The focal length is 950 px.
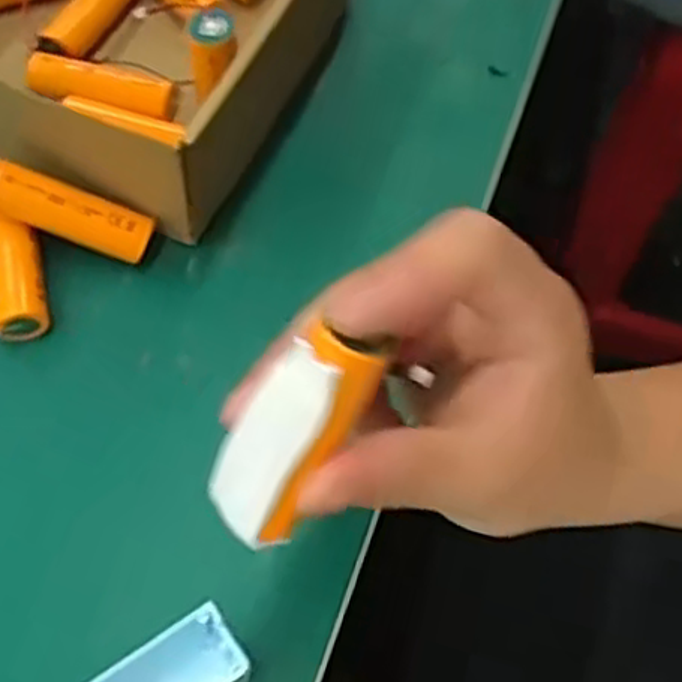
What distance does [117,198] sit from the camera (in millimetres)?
415

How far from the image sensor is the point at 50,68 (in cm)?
44.8

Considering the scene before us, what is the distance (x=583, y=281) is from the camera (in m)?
1.06

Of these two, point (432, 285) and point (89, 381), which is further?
point (89, 381)

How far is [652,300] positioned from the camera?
1502mm

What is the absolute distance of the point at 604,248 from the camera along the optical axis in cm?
102.9

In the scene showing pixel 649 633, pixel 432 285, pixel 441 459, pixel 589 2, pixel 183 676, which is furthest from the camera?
pixel 589 2

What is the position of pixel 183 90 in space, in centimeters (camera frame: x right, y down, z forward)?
(-7.8, -12.4, 46.5)

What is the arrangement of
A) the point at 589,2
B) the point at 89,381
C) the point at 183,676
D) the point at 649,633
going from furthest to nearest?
1. the point at 589,2
2. the point at 649,633
3. the point at 89,381
4. the point at 183,676

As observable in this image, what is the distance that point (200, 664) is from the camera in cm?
31.5

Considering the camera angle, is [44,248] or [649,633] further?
[649,633]

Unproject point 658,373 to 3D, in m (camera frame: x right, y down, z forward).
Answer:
(0.123, 0.013, 0.370)

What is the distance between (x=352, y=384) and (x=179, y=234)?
8.18 inches

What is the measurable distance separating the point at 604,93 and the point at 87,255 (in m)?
0.61

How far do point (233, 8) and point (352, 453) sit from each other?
1.109 ft

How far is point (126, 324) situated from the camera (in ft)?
1.35

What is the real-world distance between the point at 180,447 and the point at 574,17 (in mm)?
593

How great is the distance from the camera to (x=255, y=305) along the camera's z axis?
1.407 feet

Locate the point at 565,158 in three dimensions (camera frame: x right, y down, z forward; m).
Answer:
(0.227, -0.184, 0.948)

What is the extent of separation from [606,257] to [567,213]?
2.91 inches

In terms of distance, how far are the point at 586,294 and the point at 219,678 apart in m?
0.85

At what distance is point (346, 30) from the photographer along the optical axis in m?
0.50
